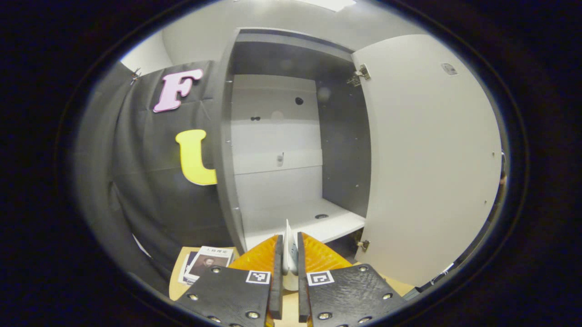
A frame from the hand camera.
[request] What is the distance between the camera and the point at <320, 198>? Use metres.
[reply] ~0.596 m
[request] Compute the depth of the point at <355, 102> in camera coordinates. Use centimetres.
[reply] ~35.7 cm
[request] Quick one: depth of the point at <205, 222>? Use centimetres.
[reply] ~57.8 cm
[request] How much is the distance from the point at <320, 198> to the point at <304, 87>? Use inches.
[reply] ~21.4 in
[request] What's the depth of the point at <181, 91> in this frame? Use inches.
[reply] ~20.9 in
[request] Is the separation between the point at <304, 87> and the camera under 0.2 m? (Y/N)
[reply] N
